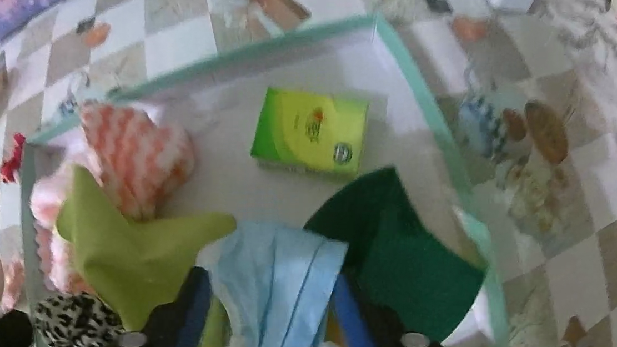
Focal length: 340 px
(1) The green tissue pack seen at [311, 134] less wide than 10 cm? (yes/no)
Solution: Yes
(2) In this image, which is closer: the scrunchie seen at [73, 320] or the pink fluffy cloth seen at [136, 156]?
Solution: That would be the scrunchie.
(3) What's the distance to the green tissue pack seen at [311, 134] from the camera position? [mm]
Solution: 189 mm or so.
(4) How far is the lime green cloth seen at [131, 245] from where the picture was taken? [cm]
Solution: Maybe 15.9 cm.
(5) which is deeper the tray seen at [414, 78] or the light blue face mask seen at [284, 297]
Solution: Probably the tray.
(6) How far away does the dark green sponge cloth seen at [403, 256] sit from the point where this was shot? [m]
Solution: Looks like 0.161 m.
